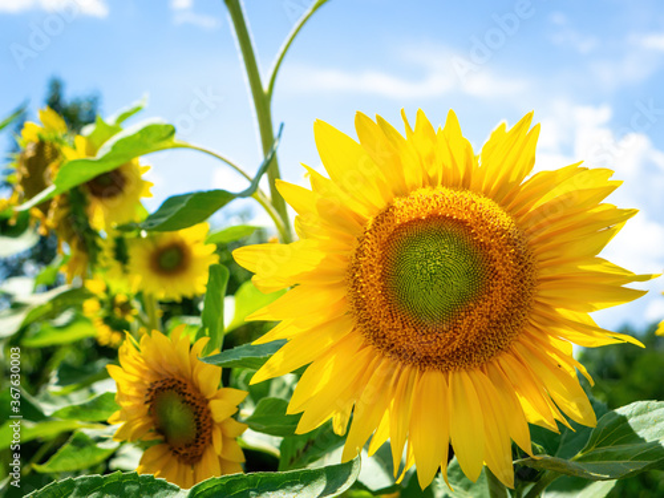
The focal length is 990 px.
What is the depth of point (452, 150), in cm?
56.3
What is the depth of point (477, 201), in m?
0.58
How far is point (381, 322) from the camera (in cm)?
58.4
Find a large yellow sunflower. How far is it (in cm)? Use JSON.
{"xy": [441, 291], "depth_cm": 58.2}
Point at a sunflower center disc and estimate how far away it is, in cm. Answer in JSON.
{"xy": [441, 279], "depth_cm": 58.3}
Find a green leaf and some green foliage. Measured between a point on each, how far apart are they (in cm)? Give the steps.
Green leaf: at (109, 157), depth ≈ 72.2 cm
Green foliage: at (199, 203), depth ≈ 66.0 cm
Difference in the image plane ≈ 8.3 cm
Depth difference = 72.2 − 66.0 = 6.2 cm
Total distance = √(difference in the image plane² + depth difference²) = √(8.3² + 6.2²) = 10.4 cm
